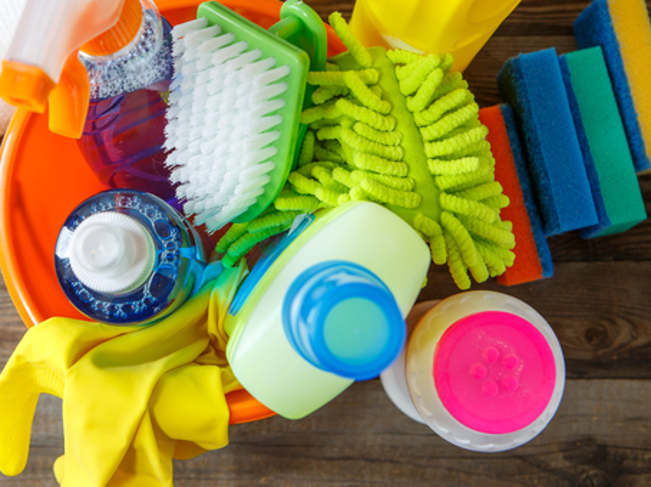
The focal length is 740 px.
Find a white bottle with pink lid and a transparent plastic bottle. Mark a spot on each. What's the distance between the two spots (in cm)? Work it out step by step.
White bottle with pink lid: at (478, 371), depth: about 32.1 cm
Transparent plastic bottle: at (95, 50), depth: about 29.2 cm
Gap in the image plane: about 20.9 cm
Depth gap = 32.1 - 29.2 = 2.9 cm
Straight-line distance = sqrt(gap in the image plane^2 + depth gap^2) = sqrt(20.9^2 + 2.9^2) = 21.1 cm
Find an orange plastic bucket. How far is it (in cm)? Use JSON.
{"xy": [69, 182], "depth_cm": 39.9}
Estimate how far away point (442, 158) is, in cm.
31.0
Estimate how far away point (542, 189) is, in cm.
42.6
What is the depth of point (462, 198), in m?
0.31
